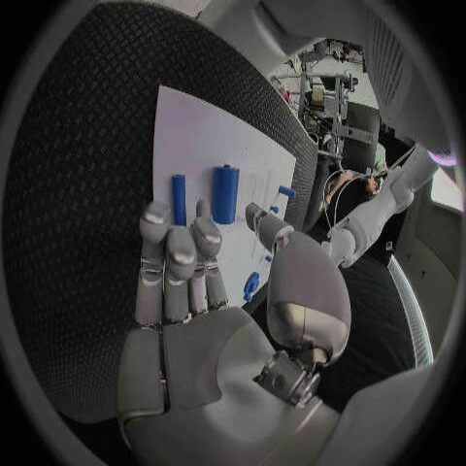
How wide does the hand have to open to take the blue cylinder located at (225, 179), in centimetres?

3.1 cm.

